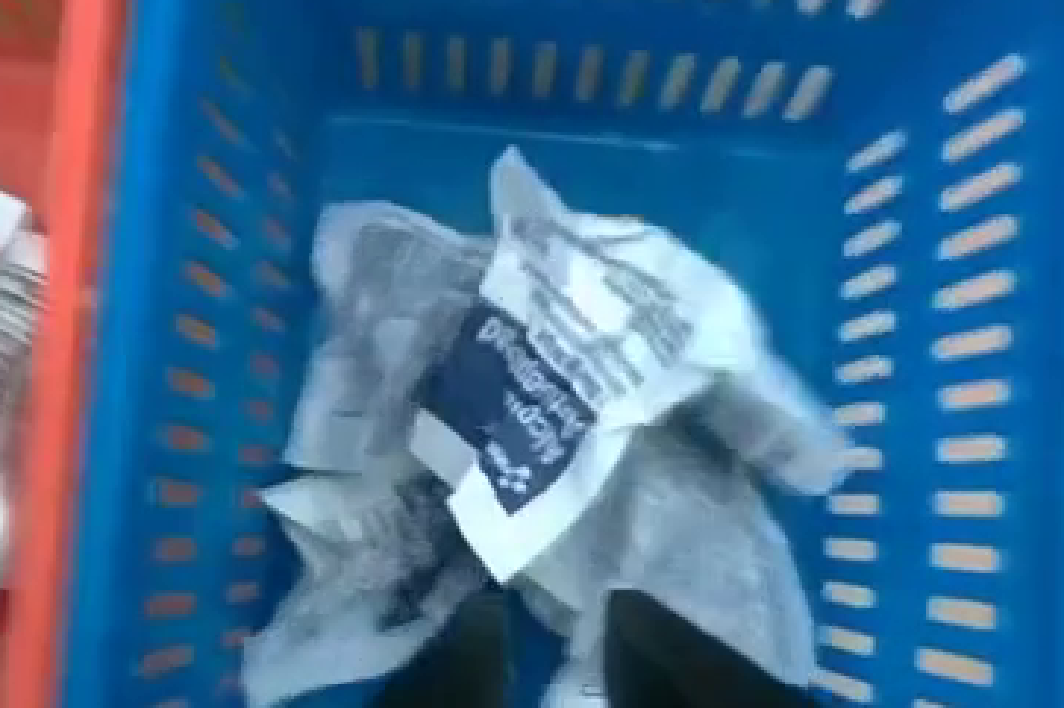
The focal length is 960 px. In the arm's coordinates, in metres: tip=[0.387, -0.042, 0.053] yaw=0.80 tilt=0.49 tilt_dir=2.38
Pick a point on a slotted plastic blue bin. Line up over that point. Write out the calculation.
Slotted plastic blue bin: at (398, 165)
Going straight down, the gripper lands at: (524, 618)
Offset right in the image ≈ -0.021 m
Offset up in the image ≈ 0.075 m
Image right, in the arm's axes = (cos(yaw), sin(yaw)) = (cos(0.80), sin(0.80)) = (0.697, 0.717)
Image up, in the arm's axes = (-sin(yaw), cos(yaw)) = (-0.717, 0.697)
Move = offset right · image right + offset up · image up = -0.021 · (0.697, 0.717) + 0.075 · (-0.717, 0.697) = (-0.068, 0.037) m
Target = tip + move = (0.387, -0.042) + (-0.068, 0.037) = (0.319, -0.005) m
Distance to move = √((-0.068)² + 0.037²) = 0.077 m
Lined up to begin with (within 0.02 m)? 0.077 ≥ 0.02, so no
